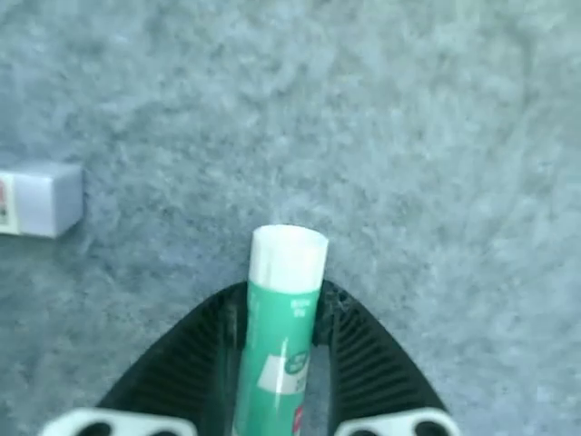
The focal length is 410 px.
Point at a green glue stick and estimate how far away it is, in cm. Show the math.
Location: (282, 340)
Edge pixels: (247, 328), (311, 336)
Apparent size = sqrt((311 - 247)**2 + (336 - 328)**2) = 64 px
Actual size ~ 1.7 cm
Distance = focal length * actual size / apparent size = 410 * 1.7 / 64 = 10.9 cm
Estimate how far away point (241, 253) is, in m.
0.117
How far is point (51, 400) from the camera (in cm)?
13.4
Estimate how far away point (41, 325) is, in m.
0.126
